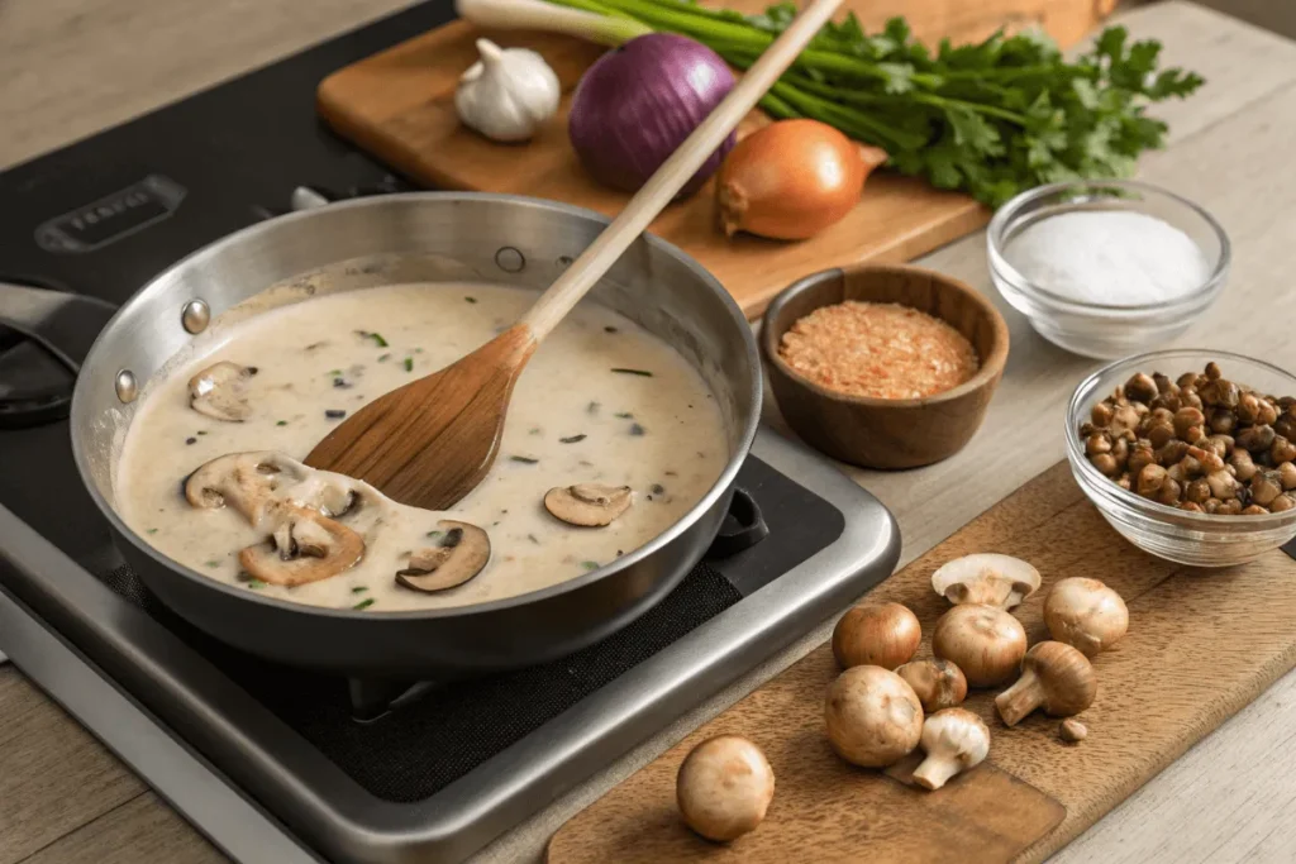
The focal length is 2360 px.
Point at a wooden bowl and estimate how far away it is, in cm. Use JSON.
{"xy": [872, 415], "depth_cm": 93.4}
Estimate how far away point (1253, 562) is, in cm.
90.5
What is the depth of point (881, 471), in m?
0.967
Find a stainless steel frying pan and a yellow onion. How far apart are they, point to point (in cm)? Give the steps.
Stainless steel frying pan: pixel (387, 261), depth ≈ 96.7 cm
Yellow onion: pixel (792, 178), depth ≈ 104.4 cm
Offset in the image plane ≈ 17.6 cm
Depth offset = 104.4 − 96.7 = 7.7 cm
Distance = √(offset in the image plane² + depth offset²) = √(17.6² + 7.7²) = 19.2 cm
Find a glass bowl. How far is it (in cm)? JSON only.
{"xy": [1102, 318], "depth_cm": 99.7}
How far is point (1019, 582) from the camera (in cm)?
88.8
